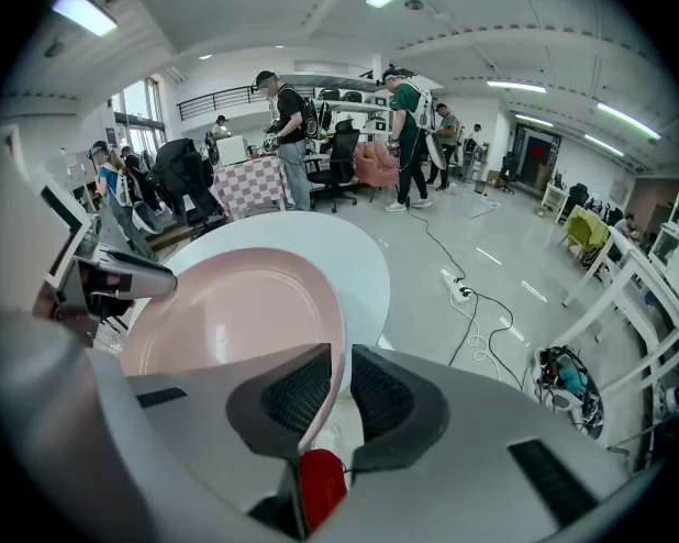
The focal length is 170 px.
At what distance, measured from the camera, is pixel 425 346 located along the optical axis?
76.3 centimetres

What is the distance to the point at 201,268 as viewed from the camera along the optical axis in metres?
0.170

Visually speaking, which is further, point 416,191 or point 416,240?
point 416,191

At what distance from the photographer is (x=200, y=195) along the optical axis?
4.152 feet

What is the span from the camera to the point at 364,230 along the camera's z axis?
1635 millimetres

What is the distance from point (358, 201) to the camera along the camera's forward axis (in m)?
2.231

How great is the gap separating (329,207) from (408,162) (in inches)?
44.59

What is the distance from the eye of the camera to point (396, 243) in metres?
1.436

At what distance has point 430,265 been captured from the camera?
1201 mm

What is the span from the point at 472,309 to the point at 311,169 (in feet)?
7.972

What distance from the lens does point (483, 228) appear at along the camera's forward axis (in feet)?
5.326

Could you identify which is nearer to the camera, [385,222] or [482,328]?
[482,328]

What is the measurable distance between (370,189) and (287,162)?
64.07 inches

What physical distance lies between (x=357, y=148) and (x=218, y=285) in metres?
2.706

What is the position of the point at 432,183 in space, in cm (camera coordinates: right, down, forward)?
(191.5, -181.3, 289.9)

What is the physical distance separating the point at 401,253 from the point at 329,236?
1.133 meters

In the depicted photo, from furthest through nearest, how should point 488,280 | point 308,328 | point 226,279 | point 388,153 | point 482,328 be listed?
point 388,153
point 488,280
point 482,328
point 226,279
point 308,328

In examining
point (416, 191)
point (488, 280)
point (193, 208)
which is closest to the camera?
point (488, 280)

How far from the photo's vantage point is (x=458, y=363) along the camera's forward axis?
667mm

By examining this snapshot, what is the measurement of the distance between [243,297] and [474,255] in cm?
171.6

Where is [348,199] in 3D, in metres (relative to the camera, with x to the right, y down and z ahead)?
(0.135, -1.054, 2.306)

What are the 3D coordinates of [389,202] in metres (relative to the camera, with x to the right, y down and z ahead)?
(0.704, -0.965, 2.177)

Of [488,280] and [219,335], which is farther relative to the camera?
[488,280]
